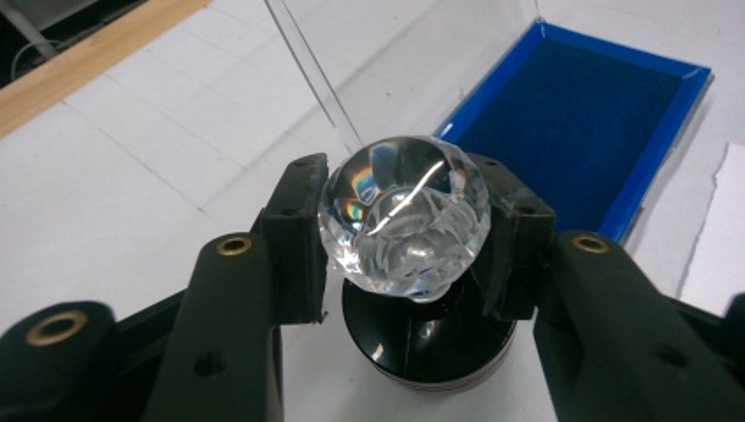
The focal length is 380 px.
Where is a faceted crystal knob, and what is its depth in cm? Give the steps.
Pixel: (405, 208)
Edges: (404, 138), (404, 296)
Size in pixels = 296 - 138 = 158 px
Actual size: about 3.9 cm
Depth = focal length * actual size / size in pixels = 380 * 3.9 / 158 = 9.4 cm
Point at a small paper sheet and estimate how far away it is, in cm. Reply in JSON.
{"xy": [716, 280], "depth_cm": 13.8}
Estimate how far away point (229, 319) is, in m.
0.06
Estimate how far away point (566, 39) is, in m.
0.20
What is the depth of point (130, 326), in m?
0.07
